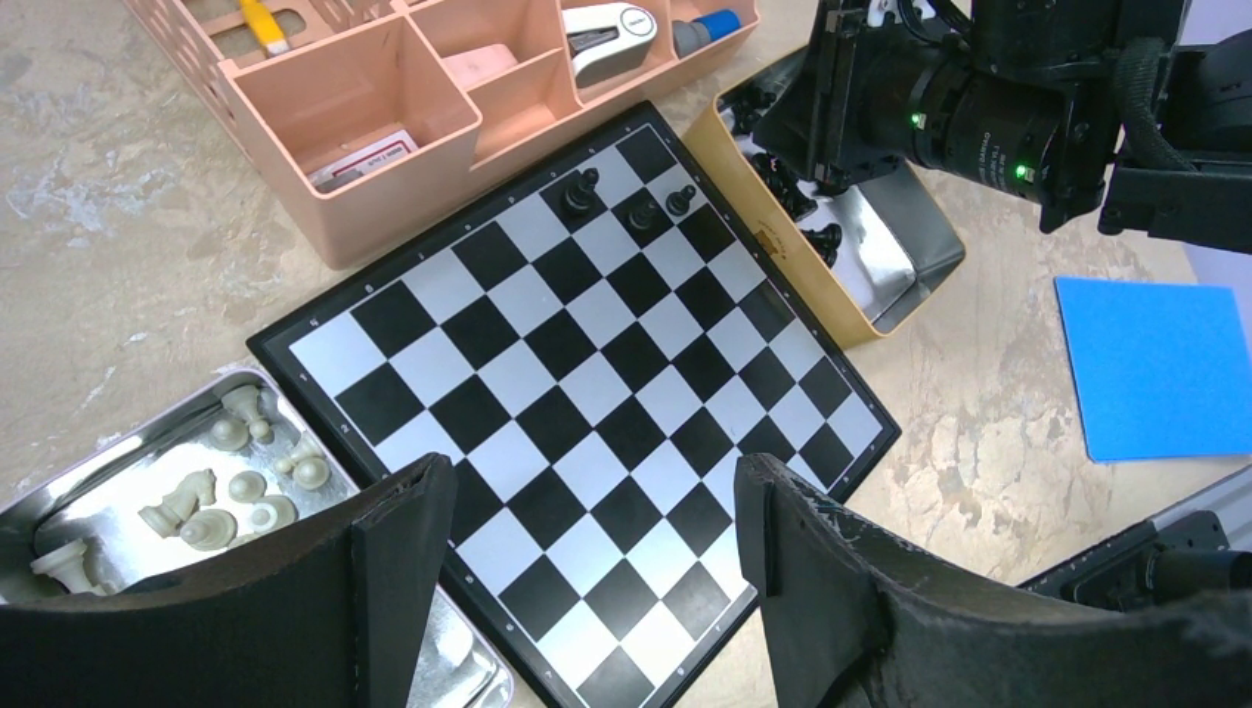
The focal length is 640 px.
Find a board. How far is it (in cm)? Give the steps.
Location: (576, 384)
Endpoints: (446, 219), (746, 612)
Size in pixels = sqrt((746 - 446)**2 + (612 - 219)**2) = 494 px
Physical size ~ 27.9 cm
Depth = focal length * physical size / size in pixels = 640 * 27.9 / 494 = 36.1 cm
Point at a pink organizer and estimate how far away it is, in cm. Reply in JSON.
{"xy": [355, 133], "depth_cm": 34.6}
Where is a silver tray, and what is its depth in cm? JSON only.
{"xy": [104, 511], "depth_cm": 27.4}
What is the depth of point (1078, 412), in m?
0.526
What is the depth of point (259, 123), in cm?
25.5
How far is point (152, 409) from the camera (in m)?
0.294
